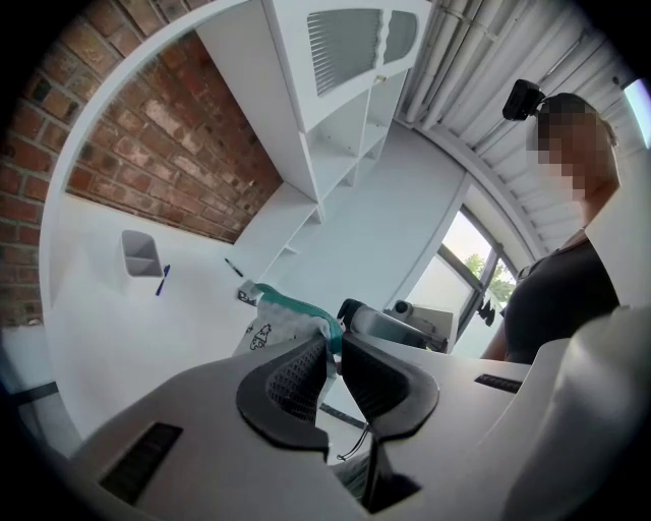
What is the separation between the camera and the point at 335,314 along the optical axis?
1105 mm

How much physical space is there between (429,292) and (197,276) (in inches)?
70.87

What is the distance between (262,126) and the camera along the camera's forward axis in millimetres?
356

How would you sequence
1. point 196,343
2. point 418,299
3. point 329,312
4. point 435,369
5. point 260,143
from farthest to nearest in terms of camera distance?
point 418,299 > point 329,312 > point 260,143 > point 196,343 > point 435,369

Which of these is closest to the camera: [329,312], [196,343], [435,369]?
[435,369]

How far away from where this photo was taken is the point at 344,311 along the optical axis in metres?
0.123

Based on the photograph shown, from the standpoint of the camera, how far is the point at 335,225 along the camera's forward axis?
113.3 cm

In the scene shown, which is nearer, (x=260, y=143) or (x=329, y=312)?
(x=260, y=143)

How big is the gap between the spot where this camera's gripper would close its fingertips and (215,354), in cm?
31.0

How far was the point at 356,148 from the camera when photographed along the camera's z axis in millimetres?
643

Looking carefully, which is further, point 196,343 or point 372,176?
point 372,176

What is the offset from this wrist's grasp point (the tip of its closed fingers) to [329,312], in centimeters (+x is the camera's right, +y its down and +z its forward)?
(-1.7, 34.1, 99.5)

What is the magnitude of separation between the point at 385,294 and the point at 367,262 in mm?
285

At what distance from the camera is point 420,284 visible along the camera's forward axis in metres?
1.420

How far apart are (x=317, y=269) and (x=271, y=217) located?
1.732 ft

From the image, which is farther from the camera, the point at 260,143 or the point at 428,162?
the point at 428,162

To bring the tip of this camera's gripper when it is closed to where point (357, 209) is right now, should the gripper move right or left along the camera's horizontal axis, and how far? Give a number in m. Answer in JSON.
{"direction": "right", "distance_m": 0.202}

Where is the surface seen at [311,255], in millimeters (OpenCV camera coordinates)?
(-135, -28, 1113)

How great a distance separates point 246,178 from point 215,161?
0.191 meters

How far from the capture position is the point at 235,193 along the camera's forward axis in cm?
61.6

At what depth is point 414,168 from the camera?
1.189 metres

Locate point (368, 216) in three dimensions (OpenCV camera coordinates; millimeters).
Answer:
(297, -336, 1147)

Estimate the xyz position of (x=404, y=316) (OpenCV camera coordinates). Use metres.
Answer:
(0.101, 0.078, 0.191)

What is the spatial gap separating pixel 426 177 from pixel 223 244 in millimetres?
1647

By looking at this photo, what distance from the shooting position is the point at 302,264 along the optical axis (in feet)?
3.633

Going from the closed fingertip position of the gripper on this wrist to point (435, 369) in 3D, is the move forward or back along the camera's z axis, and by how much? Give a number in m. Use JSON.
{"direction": "back", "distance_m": 0.063}

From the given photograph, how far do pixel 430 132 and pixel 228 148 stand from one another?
5.829 ft
